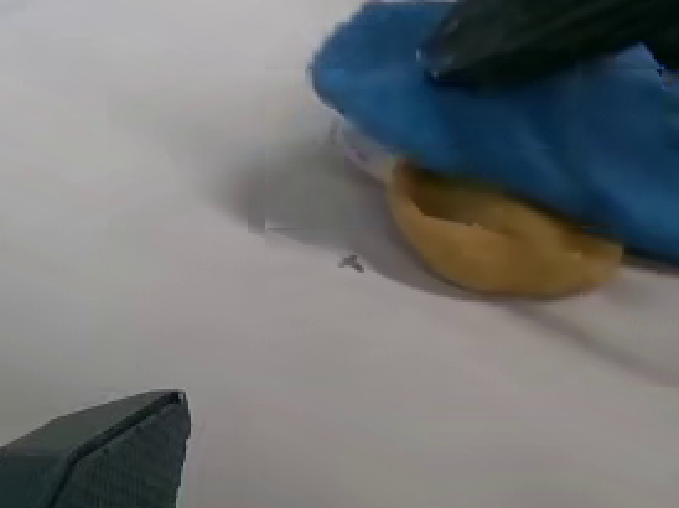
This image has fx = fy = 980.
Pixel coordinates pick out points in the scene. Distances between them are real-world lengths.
How far is the spot at [159, 266] from the spot at [122, 140]?
=> 67 millimeters.
For this image, determine the depth of the spot at [444, 92].
=> 280 millimeters.
How far into the scene is the spot at [521, 377], counting from the camera?
=> 229 millimeters.
